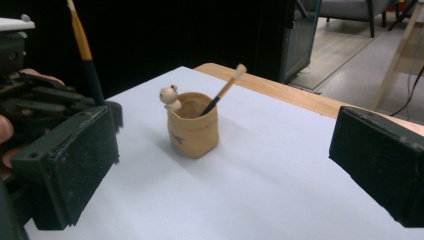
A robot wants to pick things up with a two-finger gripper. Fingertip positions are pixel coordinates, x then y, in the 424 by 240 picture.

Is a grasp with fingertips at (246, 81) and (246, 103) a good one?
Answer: No

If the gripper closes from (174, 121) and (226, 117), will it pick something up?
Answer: No

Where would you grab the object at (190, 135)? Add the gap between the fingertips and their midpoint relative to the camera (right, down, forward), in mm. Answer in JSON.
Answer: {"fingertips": [[166, 121], [178, 96]], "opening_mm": 63, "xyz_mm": [-56, -17, 316]}

